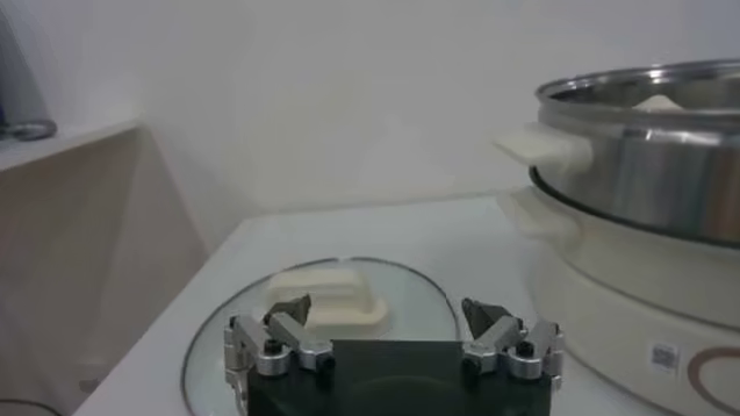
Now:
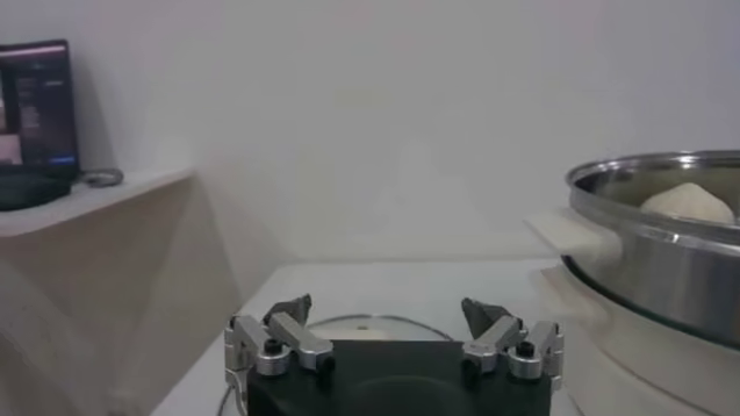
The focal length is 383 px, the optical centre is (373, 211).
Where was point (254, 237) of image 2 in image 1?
[215, 190]
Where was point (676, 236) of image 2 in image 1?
[650, 132]
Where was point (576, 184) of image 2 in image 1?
[547, 96]
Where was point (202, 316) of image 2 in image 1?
[168, 276]
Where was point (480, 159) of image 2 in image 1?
[447, 93]
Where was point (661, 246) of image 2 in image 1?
[634, 147]
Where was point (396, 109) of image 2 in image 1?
[356, 41]
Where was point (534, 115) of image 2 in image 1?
[502, 42]
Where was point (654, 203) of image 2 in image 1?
hidden
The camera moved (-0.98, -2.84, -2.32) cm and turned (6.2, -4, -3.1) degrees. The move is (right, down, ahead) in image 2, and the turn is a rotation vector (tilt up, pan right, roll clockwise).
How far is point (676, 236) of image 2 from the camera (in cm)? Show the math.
Match in image 1: (650, 132)
Lens distortion: small
Corrected for the turn = (650, 132) rotated by (-6.2, 4, 3.1) degrees = (691, 188)
Shift in y = 188 − 236 = -48 px
Pixels from centre = 188 − 211 = -23 px
Depth = (focal length × move down − pixels from centre × move ahead) / shift = (383 × (-2.84) − (-23) × (-2.32)) / (-48) = (-1087.72 − 53.36) / (-48) = -1141.08 / (-48) = 23.8 cm
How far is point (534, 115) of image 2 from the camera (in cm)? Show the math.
Match in image 1: (502, 42)
Lens distortion: small
Corrected for the turn = (502, 42) rotated by (-6.2, 4, 3.1) degrees = (535, 93)
Shift in y = 93 − 115 = -22 px
Pixels from centre = 93 − 211 = -118 px
Depth = (focal length × move down − pixels from centre × move ahead) / shift = (383 × (-2.84) − (-118) × (-2.32)) / (-22) = (-1087.72 − 273.76) / (-22) = -1361.48 / (-22) = 61.9 cm
